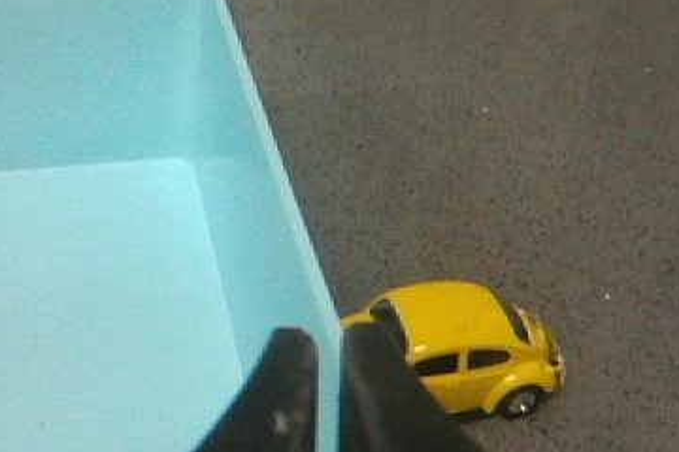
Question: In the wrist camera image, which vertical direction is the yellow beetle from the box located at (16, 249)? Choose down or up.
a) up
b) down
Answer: b

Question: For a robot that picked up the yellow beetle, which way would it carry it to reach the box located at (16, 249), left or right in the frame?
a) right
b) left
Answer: b

